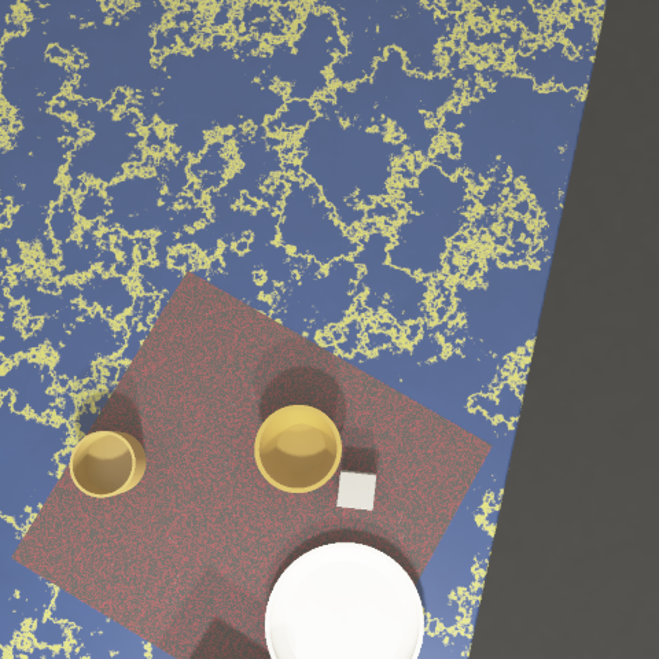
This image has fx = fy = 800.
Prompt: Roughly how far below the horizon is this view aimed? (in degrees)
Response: 82

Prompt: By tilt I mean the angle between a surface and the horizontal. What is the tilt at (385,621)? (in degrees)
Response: 0

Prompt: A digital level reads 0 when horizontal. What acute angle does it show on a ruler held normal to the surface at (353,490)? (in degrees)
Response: 90

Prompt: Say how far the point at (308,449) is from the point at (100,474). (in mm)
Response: 221

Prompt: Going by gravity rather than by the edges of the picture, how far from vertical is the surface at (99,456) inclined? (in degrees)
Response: 90

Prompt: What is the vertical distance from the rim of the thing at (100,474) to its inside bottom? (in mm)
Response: 36

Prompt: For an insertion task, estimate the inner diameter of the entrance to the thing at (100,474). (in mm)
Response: 61

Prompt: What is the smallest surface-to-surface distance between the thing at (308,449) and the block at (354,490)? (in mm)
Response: 8

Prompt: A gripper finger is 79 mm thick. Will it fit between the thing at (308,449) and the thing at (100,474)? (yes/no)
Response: Yes

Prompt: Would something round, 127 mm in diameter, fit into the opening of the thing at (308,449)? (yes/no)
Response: No

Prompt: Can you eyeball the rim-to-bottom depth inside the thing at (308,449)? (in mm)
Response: 33

